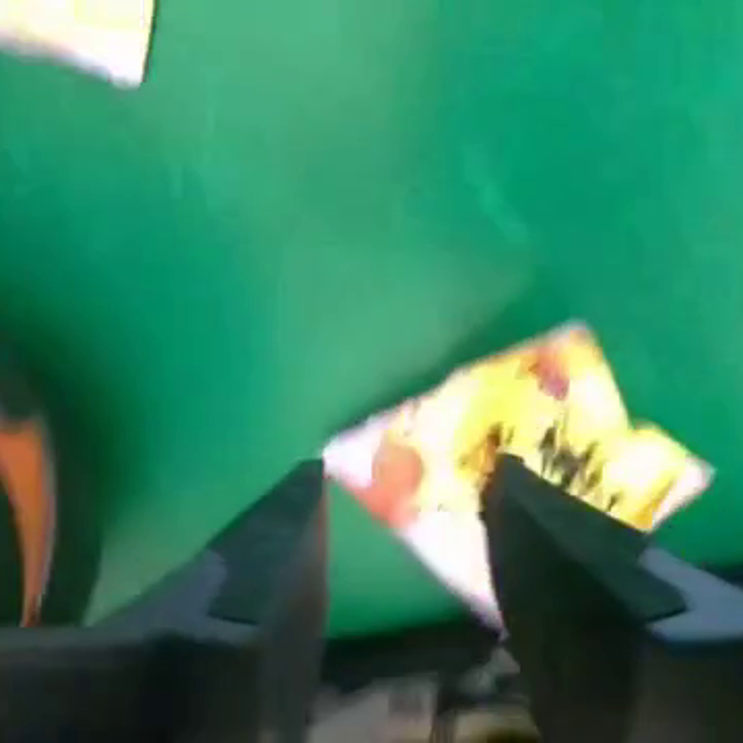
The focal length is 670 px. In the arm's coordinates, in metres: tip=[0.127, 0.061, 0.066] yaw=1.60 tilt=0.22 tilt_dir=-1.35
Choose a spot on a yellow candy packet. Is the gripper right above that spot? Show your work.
Yellow candy packet: at (529, 405)
Going straight down, the gripper lands at: (450, 337)
Offset right in the picture ~ 0.021 m
Offset up in the picture ~ -0.012 m
Picture right, in the arm's axes = (cos(yaw), sin(yaw)) = (cos(1.60), sin(1.60)) = (-0.029, 1.000)
Picture up, in the arm's axes = (-sin(yaw), cos(yaw)) = (-1.000, -0.029)
Move = offset right * picture right + offset up * picture up = 0.021 * (-0.029, 1.000) + (-0.012) * (-1.000, -0.029) = (0.011, 0.021) m
New position = tip + move = (0.127, 0.061) + (0.011, 0.021) = (0.138, 0.082) m
Distance to move = sqrt(0.011**2 + 0.021**2) = 0.024 m
Lined up (within 0.02 m)? 0.024 >= 0.02, so no
